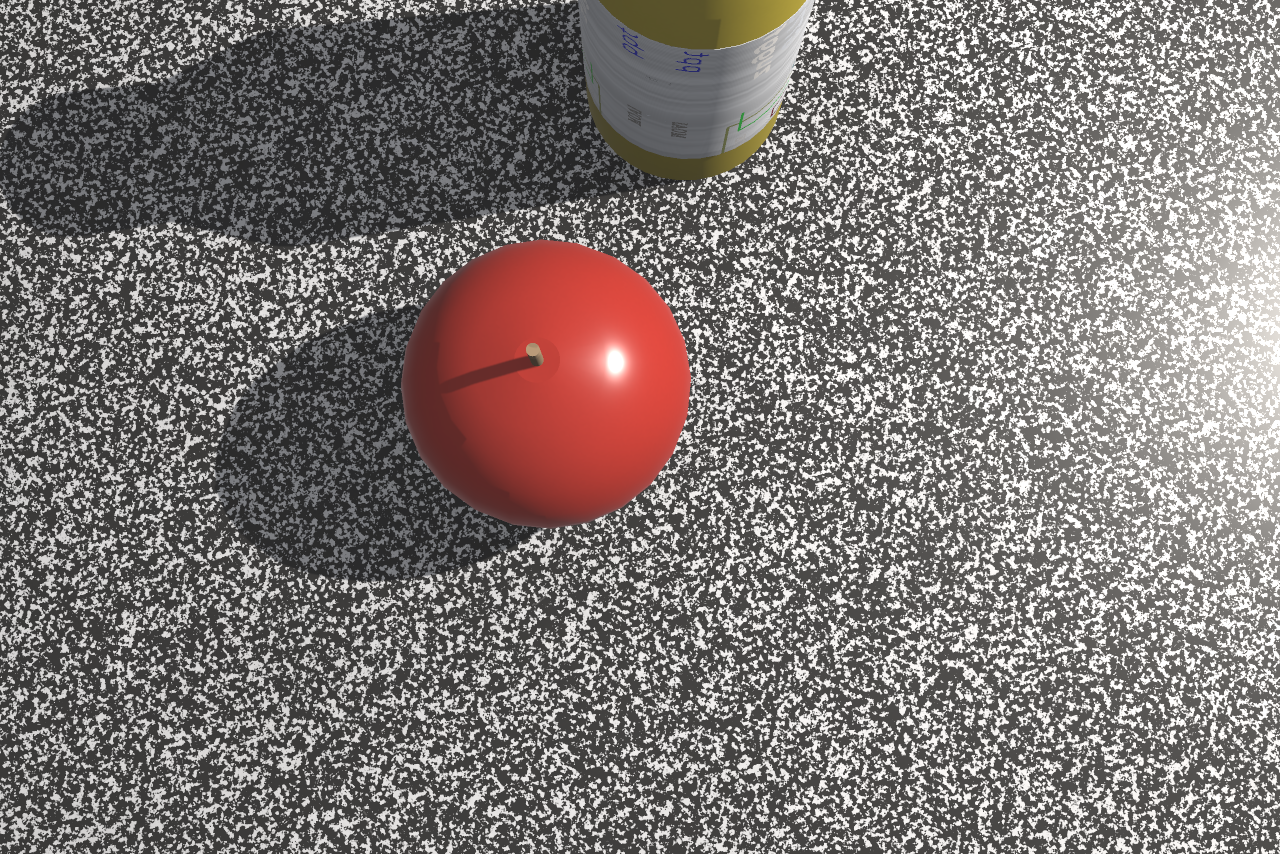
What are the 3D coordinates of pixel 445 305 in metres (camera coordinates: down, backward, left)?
(-0.024, -0.237, 0.039)

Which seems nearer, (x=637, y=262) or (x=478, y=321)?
(x=478, y=321)

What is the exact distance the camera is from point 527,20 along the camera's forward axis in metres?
0.30

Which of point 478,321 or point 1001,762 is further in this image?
point 1001,762

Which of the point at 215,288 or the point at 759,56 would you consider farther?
the point at 215,288

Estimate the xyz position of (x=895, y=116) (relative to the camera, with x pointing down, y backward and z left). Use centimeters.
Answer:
(-7.7, -29.3, -6.3)

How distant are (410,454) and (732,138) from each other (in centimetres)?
10.5

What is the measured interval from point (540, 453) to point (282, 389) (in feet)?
0.28

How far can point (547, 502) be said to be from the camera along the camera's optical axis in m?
0.24

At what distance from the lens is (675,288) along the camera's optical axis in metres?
0.29

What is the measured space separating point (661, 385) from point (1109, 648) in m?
0.13

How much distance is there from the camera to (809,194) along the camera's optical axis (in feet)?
0.95

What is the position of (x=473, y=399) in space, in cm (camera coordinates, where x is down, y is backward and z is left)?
(-0.5, -22.8, 3.2)

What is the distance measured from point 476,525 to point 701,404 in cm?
6.1

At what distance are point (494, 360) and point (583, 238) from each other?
7.1cm

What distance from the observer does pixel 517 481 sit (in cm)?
23.2

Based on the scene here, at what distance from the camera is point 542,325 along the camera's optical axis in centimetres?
22.8

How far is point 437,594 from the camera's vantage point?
0.908 ft

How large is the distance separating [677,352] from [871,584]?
0.08 meters

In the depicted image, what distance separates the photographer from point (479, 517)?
0.28 meters

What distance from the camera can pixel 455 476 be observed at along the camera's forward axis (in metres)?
0.24
